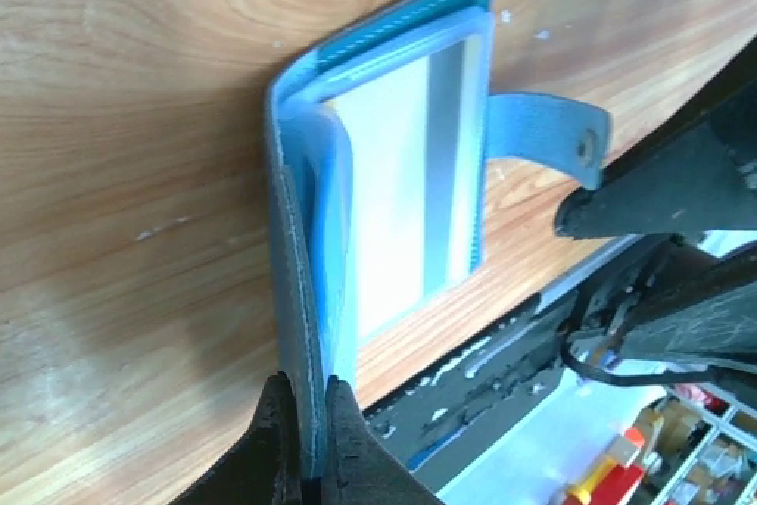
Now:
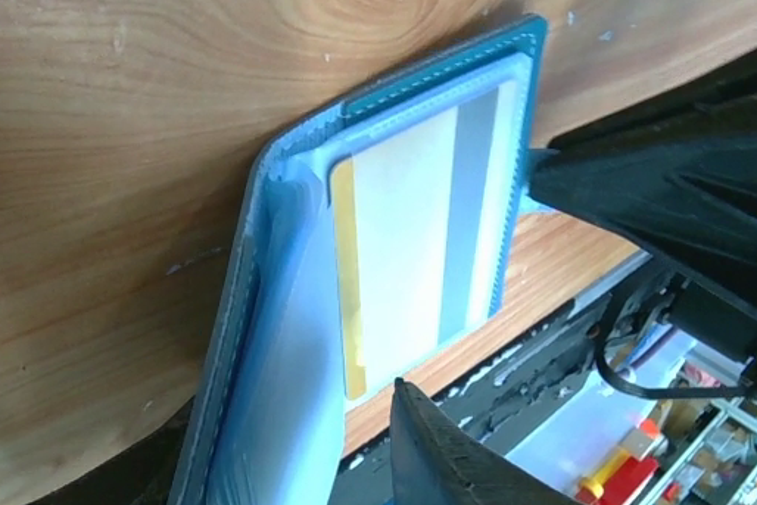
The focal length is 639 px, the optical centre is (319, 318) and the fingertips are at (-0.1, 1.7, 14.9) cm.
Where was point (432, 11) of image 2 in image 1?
[373, 3]
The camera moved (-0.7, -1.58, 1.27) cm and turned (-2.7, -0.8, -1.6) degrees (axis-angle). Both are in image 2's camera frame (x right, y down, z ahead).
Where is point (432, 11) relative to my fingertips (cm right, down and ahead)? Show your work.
Match in image 1: (373, 3)
Lens distortion: small
Without the rotation = (373, 3) rotated by (2.7, 0.8, 1.6) degrees = (393, -34)
Parallax in y = -34 − 11 = -45 px
Pixels from centre = -34 − 318 = -352 px
Depth = (focal length × move down − pixels from centre × move ahead) ÷ parallax = (639 × (-1.58) − (-352) × 1.27) ÷ (-45) = (-1009.62 − (-447.04)) ÷ (-45) = -562.58 ÷ (-45) = 12.5 cm
Right of the camera = (x − centre x) × depth ÷ focal length = (432 − 319) × 12.5 ÷ 639 = 2.2 cm
Down from the camera = (y − centre y) × depth ÷ focal length = (11 − 318) × 12.5 ÷ 639 = -6.0 cm
Offset = (right, down, depth) − fingertips = (2.2, -6.0, 12.5) − (-0.1, 1.7, 14.9) = (2.3, -7.7, -2.4) cm
Between the fingers? no
